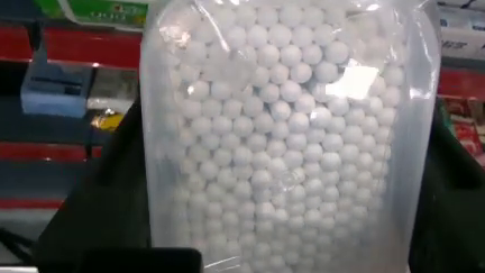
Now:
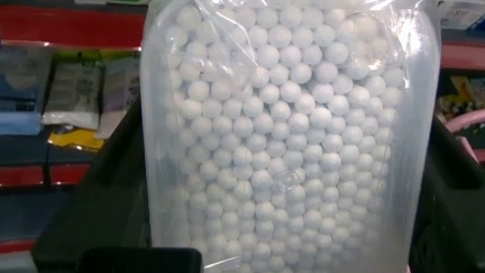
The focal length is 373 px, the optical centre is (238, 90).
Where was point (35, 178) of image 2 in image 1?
[79, 156]
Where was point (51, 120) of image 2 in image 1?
[95, 105]
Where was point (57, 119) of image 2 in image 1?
[101, 104]
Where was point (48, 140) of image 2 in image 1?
[92, 123]
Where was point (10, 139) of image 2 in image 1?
[59, 119]
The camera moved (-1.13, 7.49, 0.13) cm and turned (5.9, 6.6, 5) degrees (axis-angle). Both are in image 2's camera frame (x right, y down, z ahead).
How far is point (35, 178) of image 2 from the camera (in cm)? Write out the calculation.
Same point in image 1: (79, 156)
Lens distortion: small
Without the rotation = (79, 156) rotated by (-5.9, -6.6, -5) degrees = (29, 219)
Disparity in y = 219 - 178 = 41 px
Pixels from centre = 219 - 90 = 129 px
Depth = (focal length * move down - pixels from centre * move ahead) / disparity = (373 * 7.49 - 129 * 0.13) / 41 = (2793.77 - 16.77) / 41 = 2777 / 41 = 67.7 cm
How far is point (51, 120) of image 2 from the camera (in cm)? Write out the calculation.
Same point in image 1: (95, 105)
Lens distortion: small
Without the rotation = (95, 105) rotated by (-5.9, -6.6, -5) degrees = (45, 161)
Disparity in y = 161 - 120 = 41 px
Pixels from centre = 161 - 90 = 71 px
Depth = (focal length * move down - pixels from centre * move ahead) / disparity = (373 * 7.49 - 71 * 0.13) / 41 = (2793.77 - 9.23) / 41 = 2784.54 / 41 = 67.9 cm
